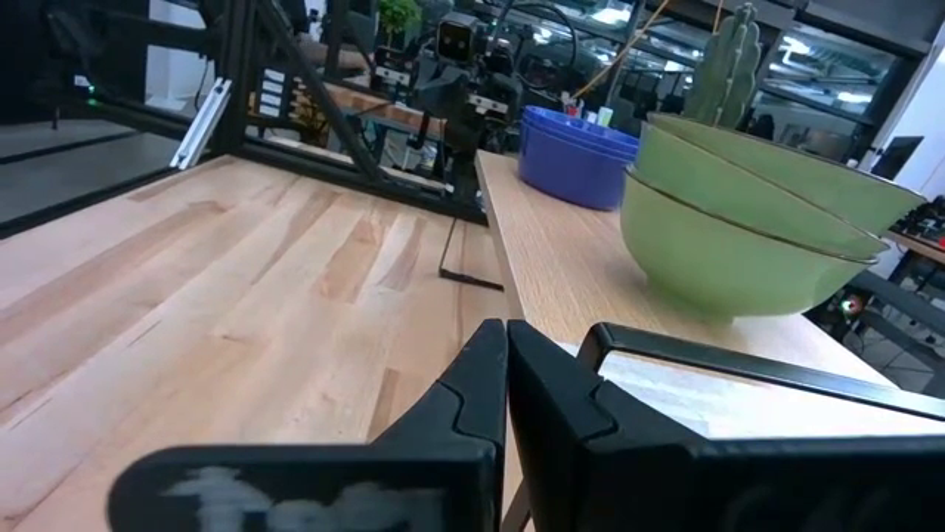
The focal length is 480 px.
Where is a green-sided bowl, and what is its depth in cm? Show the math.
Location: (687, 172)
Edge pixels: (746, 225), (768, 182)
Size in pixels = sqrt((768 - 746)^2 + (225 - 182)^2) = 48 px
Real size ≈ 1.9 cm
Distance = focal length * real size / size in pixels = 480 * 1.9 / 48 = 19.0 cm
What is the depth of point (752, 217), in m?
0.20
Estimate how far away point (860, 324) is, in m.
3.23
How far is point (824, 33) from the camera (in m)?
3.94
